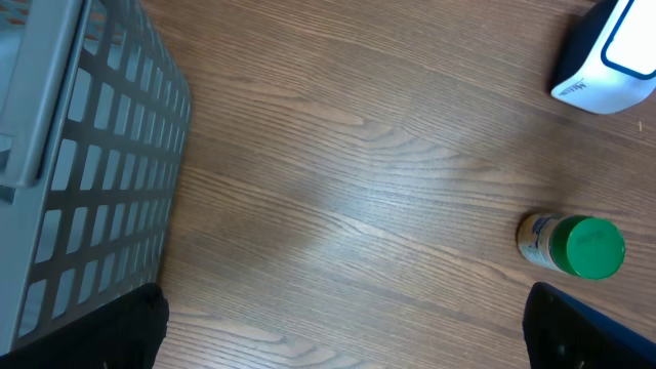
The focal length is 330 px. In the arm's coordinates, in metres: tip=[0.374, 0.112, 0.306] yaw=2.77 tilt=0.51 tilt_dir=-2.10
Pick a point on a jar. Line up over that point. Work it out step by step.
Jar: pixel (572, 244)
Going straight down, the gripper lands at: (305, 224)
Gap right in the picture ≈ 0.274 m
Gap up in the picture ≈ -0.012 m
Picture right, in the arm's axes = (cos(yaw), sin(yaw)) = (cos(2.77), sin(2.77)) = (-0.932, 0.363)
Picture up, in the arm's axes = (-sin(yaw), cos(yaw)) = (-0.363, -0.932)
Move = gap right × picture right + gap up × picture up = 0.274 × (-0.932, 0.363) + (-0.012) × (-0.363, -0.932) = (-0.251, 0.111) m
Target = tip + move = (0.374, 0.112) + (-0.251, 0.111) = (0.123, 0.223) m
Length of the move = √((-0.251)² + 0.111²) = 0.274 m
Lined up to begin with (within 0.02 m)? 0.274 ≥ 0.02, so no
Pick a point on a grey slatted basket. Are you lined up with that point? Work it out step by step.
Grey slatted basket: pixel (96, 97)
Going straight down, the gripper lands at: (305, 224)
Gap right in the picture ≈ -0.115 m
Gap up in the picture ≈ 0.081 m
Picture right, in the arm's axes = (cos(yaw), sin(yaw)) = (cos(2.77), sin(2.77)) = (-0.932, 0.363)
Picture up, in the arm's axes = (-sin(yaw), cos(yaw)) = (-0.363, -0.932)
Move = gap right × picture right + gap up × picture up = -0.115 × (-0.932, 0.363) + 0.081 × (-0.363, -0.932) = (0.078, -0.117) m
Target = tip + move = (0.374, 0.112) + (0.078, -0.117) = (0.452, -0.005) m
Length of the move = √(0.078² + (-0.117)²) = 0.141 m
Lined up (within 0.02 m)? 0.141 ≥ 0.02, so no
